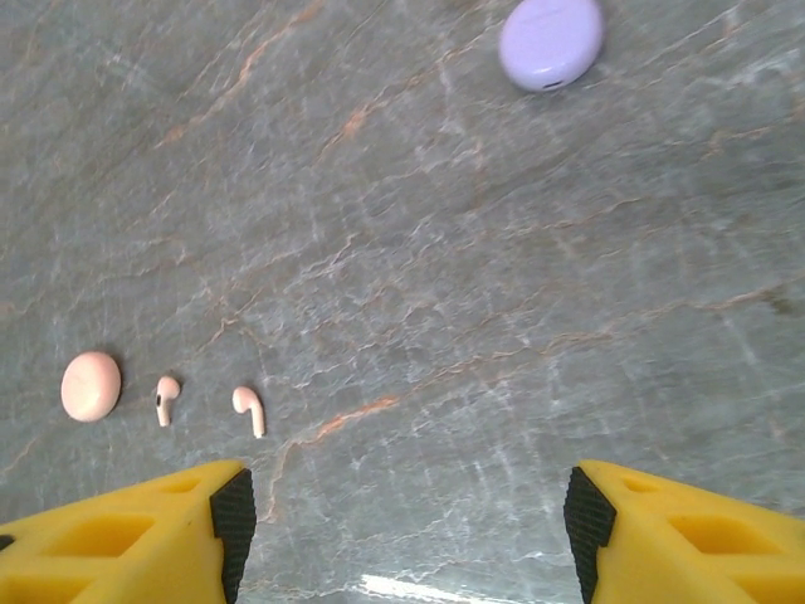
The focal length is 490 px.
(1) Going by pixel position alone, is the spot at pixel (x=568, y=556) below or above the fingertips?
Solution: Below
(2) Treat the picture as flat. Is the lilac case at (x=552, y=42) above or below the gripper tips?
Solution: Above
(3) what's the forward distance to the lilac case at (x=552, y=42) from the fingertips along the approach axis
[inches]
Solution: 7.5 inches
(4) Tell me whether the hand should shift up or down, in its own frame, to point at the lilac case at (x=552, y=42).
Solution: Up
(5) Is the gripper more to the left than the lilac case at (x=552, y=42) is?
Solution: Yes
